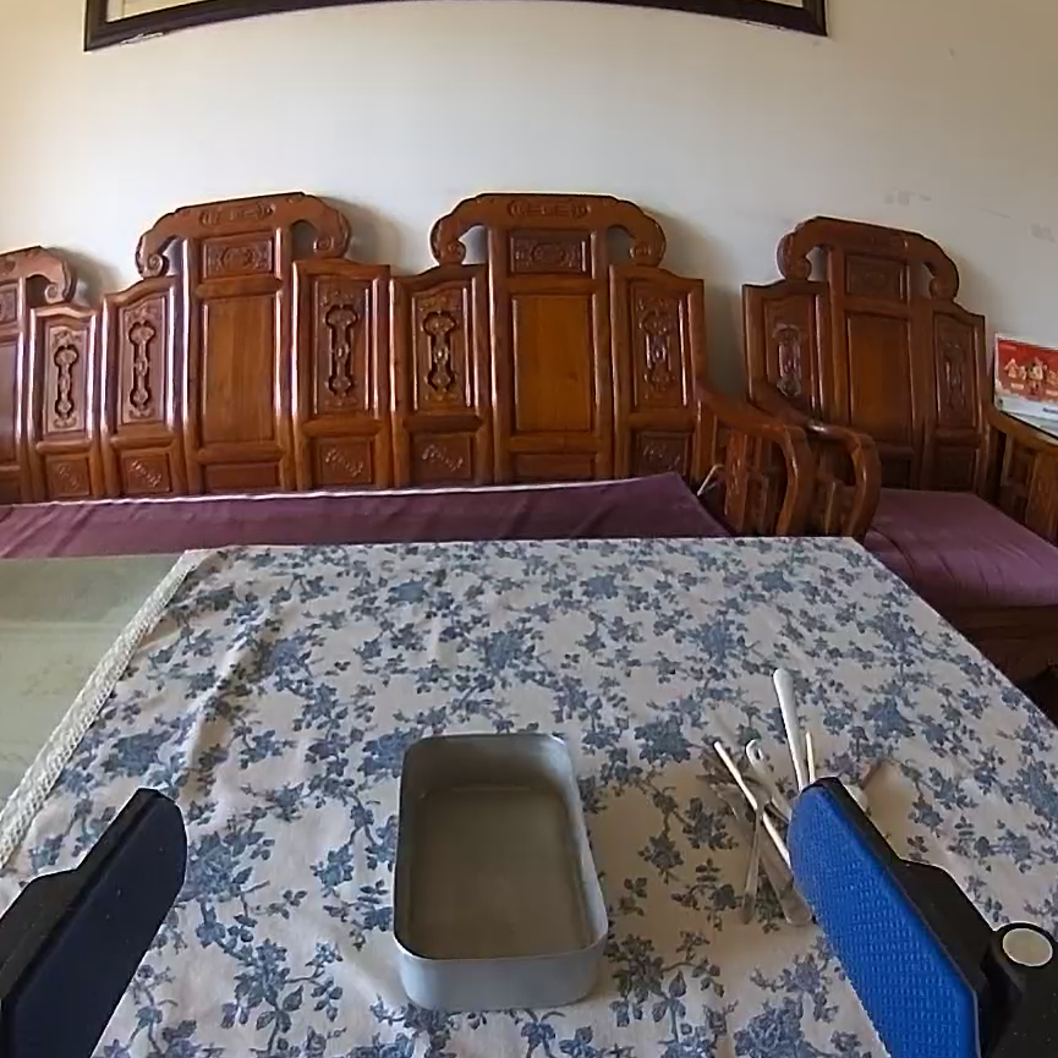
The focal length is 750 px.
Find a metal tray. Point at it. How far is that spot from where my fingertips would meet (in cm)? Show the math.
Where the fingertips would meet: at (488, 776), depth ≈ 13.1 cm
Metal tray: at (500, 904), depth ≈ 46.6 cm
Forward = object depth − fingertip depth = 46.6 − 13.1 = 33.5 cm
Right of the fingertips ≈ 0.8 cm
Down from the fingertips ≈ 17.9 cm
Total distance = √(forward² + right² + down²) = √(33.5² + 0.8² + 17.9²) = 38.0 cm
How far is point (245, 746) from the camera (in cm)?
62.1
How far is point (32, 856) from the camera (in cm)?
47.5
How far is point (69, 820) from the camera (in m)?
0.518
